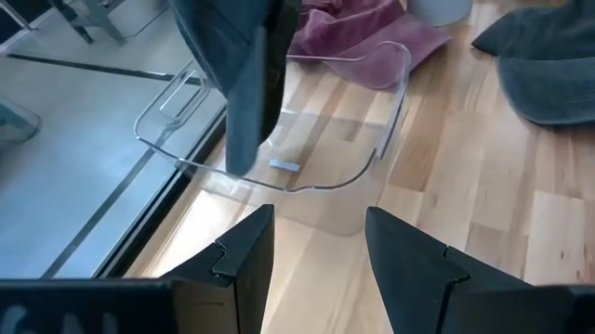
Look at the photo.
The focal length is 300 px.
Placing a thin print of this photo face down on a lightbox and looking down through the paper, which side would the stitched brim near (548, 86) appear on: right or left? left
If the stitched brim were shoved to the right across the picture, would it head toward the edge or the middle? the edge
